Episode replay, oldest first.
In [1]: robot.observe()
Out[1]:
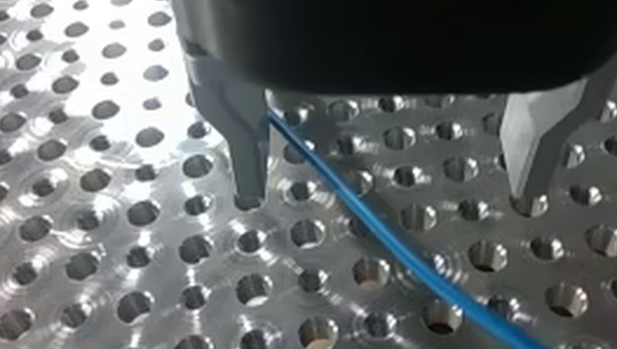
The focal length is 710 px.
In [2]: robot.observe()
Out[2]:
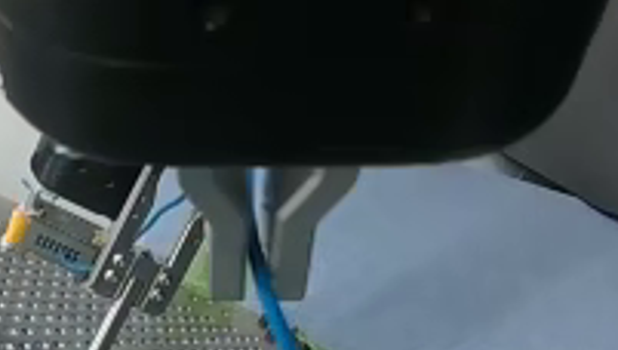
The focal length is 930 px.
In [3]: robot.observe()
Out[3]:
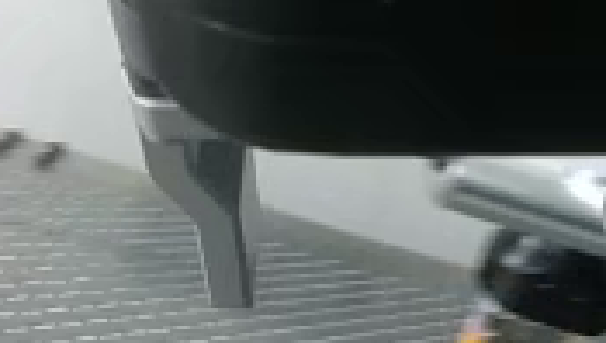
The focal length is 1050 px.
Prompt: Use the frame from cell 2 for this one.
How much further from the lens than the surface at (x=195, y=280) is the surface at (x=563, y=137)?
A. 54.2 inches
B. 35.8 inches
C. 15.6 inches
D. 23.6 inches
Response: D.

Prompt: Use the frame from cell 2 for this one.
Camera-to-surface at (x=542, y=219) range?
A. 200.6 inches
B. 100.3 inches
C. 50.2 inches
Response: C.

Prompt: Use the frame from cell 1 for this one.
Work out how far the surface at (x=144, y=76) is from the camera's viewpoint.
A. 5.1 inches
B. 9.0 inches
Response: B.

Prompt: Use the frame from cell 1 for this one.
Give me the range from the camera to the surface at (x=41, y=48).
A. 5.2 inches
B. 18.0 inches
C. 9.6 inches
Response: C.

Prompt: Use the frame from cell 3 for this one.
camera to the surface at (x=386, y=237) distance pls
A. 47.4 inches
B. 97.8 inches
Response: A.

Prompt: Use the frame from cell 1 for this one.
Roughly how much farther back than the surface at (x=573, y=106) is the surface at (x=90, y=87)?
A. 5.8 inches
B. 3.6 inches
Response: B.

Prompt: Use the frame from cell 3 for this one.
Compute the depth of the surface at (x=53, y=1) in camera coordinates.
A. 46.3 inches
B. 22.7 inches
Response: A.

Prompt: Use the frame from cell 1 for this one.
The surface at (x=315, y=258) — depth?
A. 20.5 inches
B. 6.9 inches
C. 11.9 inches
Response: B.

